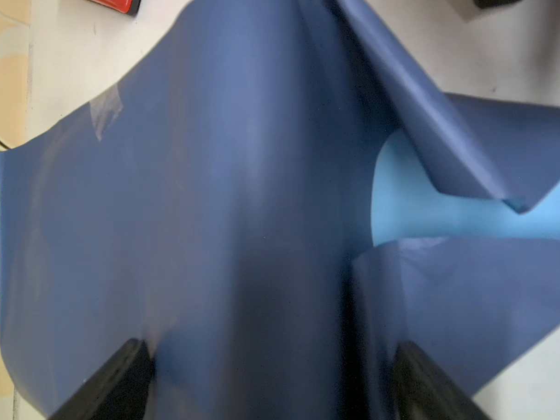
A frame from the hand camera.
Identify the one closer to the camera: pixel (59, 182) or pixel (516, 260).
[1] pixel (516, 260)
[2] pixel (59, 182)
1

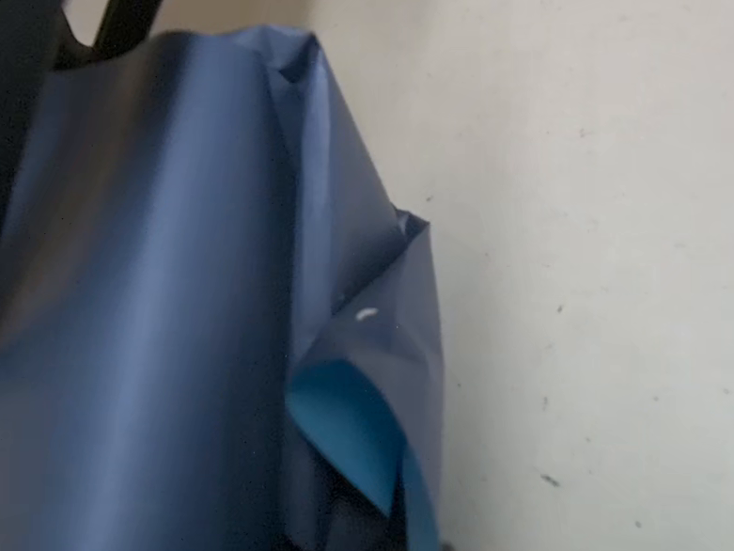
Identify the one closer to the camera: pixel (270, 68) or pixel (464, 254).
[1] pixel (464, 254)
[2] pixel (270, 68)
2

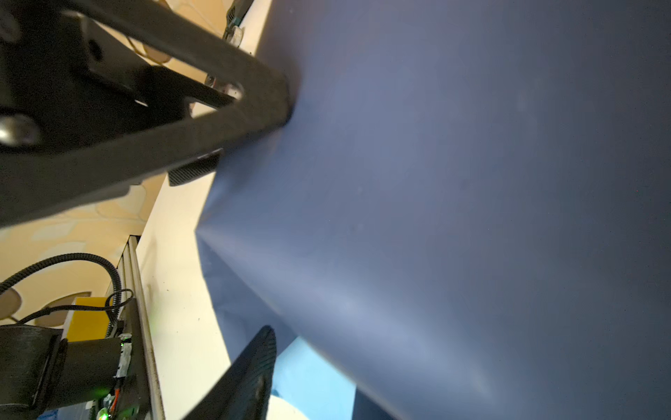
Identify the one closer to the camera: pixel (110, 233) or pixel (164, 407).
[1] pixel (164, 407)
[2] pixel (110, 233)
1

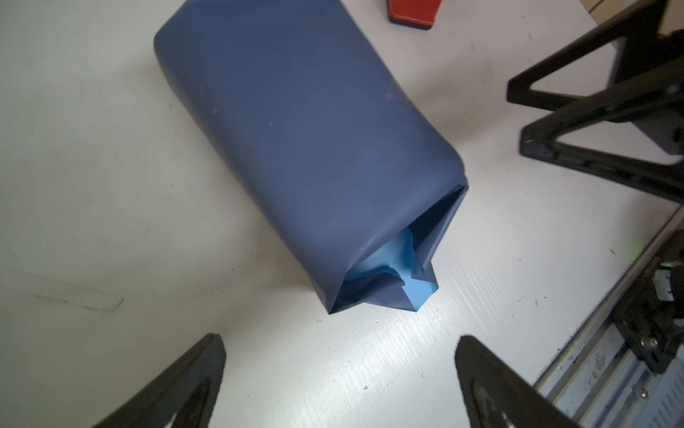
Identify the one closer to the camera: pixel (385, 113) or pixel (67, 134).
[1] pixel (67, 134)
[2] pixel (385, 113)
2

